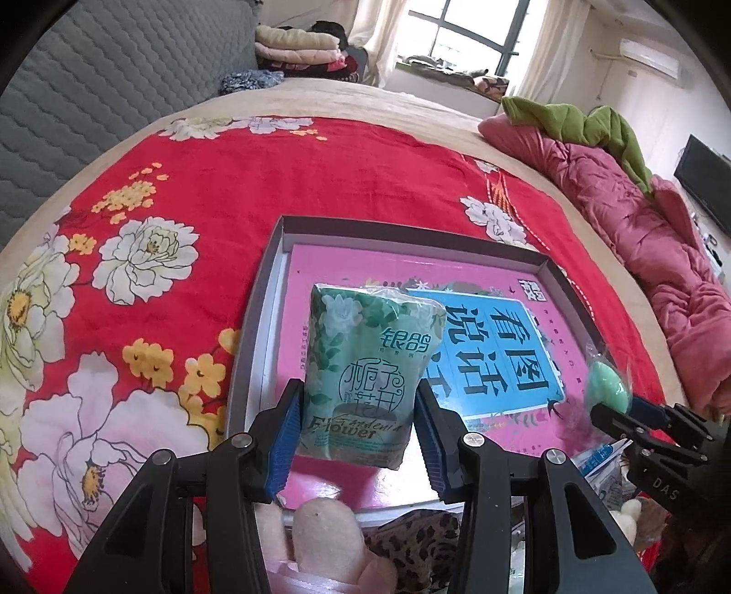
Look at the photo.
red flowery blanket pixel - column 256, row 173
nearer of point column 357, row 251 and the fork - not in frame
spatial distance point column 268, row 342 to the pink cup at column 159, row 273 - not visible
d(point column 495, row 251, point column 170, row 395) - 315 mm
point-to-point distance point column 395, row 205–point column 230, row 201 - 188 mm
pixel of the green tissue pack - column 368, row 370
